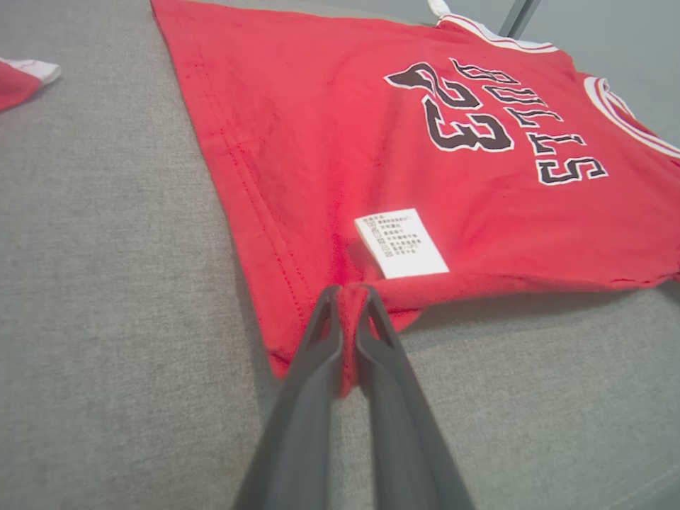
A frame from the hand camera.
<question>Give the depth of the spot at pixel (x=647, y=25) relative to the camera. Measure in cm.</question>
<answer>77.6</answer>
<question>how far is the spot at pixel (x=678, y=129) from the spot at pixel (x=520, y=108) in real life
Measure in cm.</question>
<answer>32.2</answer>
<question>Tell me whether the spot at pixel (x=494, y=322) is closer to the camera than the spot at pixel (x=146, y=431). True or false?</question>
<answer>false</answer>
